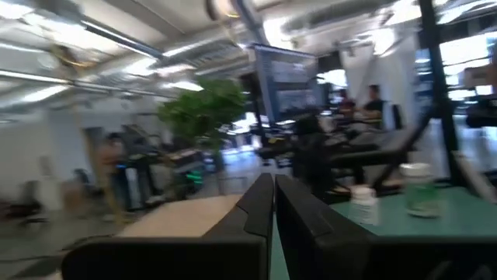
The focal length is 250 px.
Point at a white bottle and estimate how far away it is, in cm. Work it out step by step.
Pixel: (365, 210)
Endpoints: (351, 204), (378, 206)
Span in the image = √((378 − 351)² + (206 − 204)²) = 27 px
Real span ≈ 5.9 cm
Distance from the camera = focal length × real span ÷ span in the image = 250 × 5.9 ÷ 27 = 54.6 cm
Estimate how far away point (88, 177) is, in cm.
485.9
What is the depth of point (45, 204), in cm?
463.5
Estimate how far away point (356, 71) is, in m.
4.103
